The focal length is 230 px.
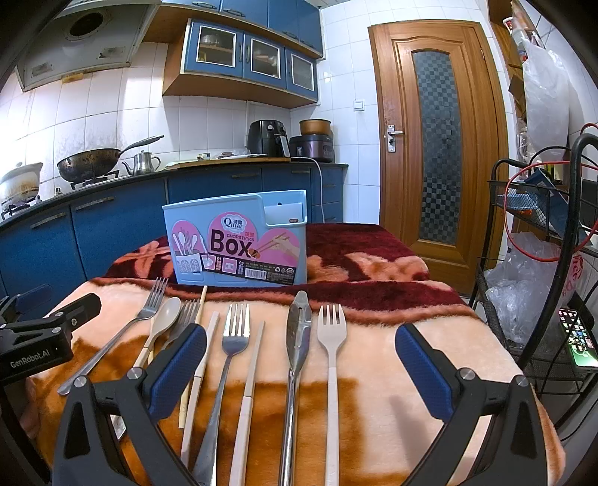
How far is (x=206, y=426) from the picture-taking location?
10.3 cm

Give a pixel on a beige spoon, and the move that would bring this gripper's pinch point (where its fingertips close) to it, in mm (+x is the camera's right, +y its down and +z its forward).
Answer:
(165,312), offset (-143, 19, 78)

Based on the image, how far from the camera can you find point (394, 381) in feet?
0.435

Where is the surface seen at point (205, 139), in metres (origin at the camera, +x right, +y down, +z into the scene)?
(-0.586, -0.747, 1.201)

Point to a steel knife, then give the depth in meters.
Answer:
(297, 337), 0.182 meters

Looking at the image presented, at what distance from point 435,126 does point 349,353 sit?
1423 mm

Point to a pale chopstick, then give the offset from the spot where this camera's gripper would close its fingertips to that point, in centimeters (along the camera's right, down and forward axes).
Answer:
(250, 378), offset (-3.4, 4.4, 1.0)

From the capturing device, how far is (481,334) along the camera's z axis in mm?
157

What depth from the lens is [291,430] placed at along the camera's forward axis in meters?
0.101

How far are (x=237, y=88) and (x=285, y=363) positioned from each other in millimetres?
1482

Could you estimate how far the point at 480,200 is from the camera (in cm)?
100.0

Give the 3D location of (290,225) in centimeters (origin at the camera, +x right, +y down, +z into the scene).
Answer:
(-1.0, -3.8, 25.4)

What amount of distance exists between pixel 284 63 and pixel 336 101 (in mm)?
484

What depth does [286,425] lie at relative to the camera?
10.4cm

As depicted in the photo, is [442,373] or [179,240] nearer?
[442,373]

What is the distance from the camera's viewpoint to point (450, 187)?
43.06 inches

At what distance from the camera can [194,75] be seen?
0.773 m

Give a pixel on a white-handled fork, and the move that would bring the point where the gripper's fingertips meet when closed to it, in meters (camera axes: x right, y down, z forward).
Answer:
(331,337), offset (0.025, 0.028, 0.053)

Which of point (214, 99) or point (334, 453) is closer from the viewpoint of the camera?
point (334, 453)

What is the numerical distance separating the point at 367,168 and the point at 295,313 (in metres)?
1.485

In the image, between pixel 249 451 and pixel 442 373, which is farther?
pixel 249 451

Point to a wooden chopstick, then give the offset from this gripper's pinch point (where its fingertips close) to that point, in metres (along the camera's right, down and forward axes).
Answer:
(202,299), offset (-0.108, 0.008, 0.106)

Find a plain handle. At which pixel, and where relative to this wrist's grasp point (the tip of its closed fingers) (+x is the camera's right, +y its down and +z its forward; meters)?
[219, 399], offset (-0.053, 0.054, -0.007)
